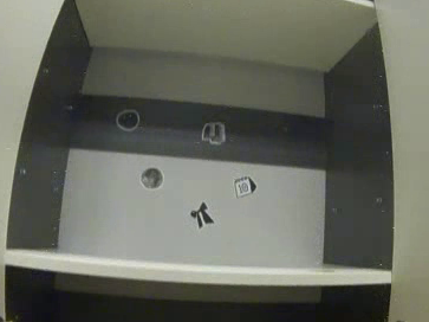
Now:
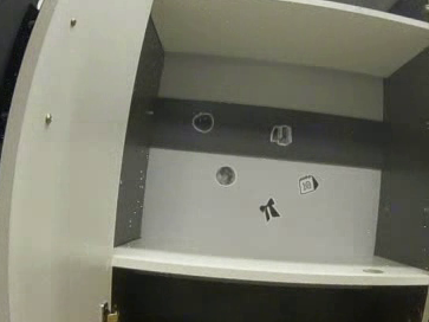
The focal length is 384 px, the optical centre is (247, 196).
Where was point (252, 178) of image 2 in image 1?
[182, 180]
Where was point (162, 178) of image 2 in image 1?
[82, 181]
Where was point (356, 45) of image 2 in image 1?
[293, 31]
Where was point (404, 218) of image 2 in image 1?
[354, 217]
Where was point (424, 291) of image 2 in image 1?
[387, 292]
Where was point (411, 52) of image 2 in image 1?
[353, 38]
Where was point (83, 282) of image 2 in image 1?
out of view
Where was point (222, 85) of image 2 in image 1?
[150, 80]
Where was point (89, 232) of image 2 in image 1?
out of view
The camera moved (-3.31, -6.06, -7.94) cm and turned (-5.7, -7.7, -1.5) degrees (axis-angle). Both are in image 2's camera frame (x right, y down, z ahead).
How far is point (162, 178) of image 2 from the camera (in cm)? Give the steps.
Match in image 1: (82, 181)
Lens distortion: too large to triangulate
Estimated depth ≈ 71.3 cm
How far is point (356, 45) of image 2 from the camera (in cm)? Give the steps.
Match in image 1: (293, 31)
Lens distortion: too large to triangulate
Estimated depth ≈ 60.6 cm
